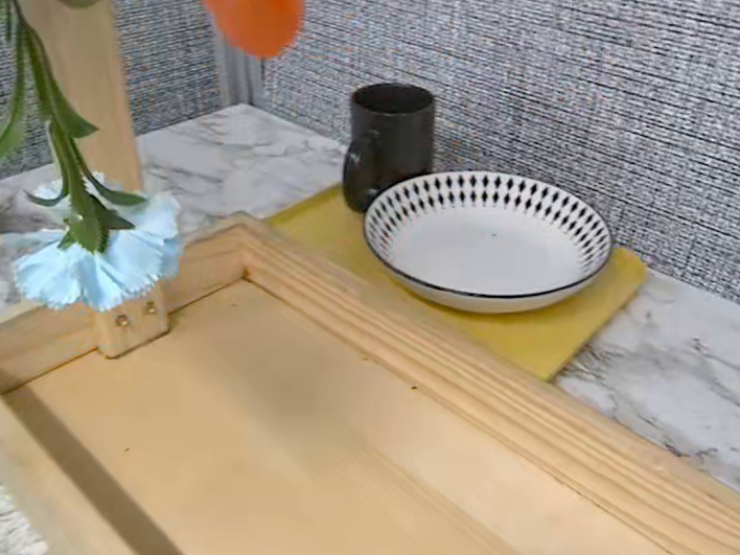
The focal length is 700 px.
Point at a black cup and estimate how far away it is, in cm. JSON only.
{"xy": [388, 154], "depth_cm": 63.6}
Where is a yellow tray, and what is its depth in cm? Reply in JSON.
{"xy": [541, 337], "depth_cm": 53.3}
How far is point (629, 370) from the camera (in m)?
0.521
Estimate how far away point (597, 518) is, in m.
0.400
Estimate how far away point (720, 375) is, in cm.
52.3
